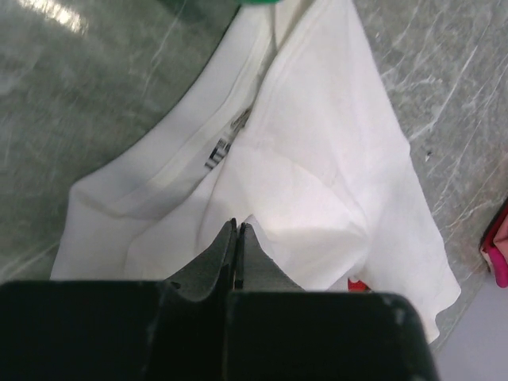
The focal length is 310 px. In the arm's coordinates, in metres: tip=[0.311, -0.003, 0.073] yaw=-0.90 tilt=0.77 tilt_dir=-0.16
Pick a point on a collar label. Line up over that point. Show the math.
Collar label: pixel (226, 143)
Spot straight below the gripper: (185, 188)
Gap right in the picture ≈ 0.031 m
Gap up in the picture ≈ 0.026 m
Picture right, in the arm's axes = (cos(yaw), sin(yaw)) = (cos(-0.90), sin(-0.90)) = (0.622, -0.783)
Picture up, in the arm's axes = (-sin(yaw), cos(yaw)) = (0.783, 0.622)
Move = gap right * picture right + gap up * picture up = 0.031 * (0.622, -0.783) + 0.026 * (0.783, 0.622) = (0.040, -0.008) m
New position = tip + move = (0.311, -0.003) + (0.040, -0.008) = (0.351, -0.011) m
Length of the move = sqrt(0.040^2 + (-0.008)^2) = 0.041 m
Already lined up (within 0.02 m)? 0.041 >= 0.02, so no
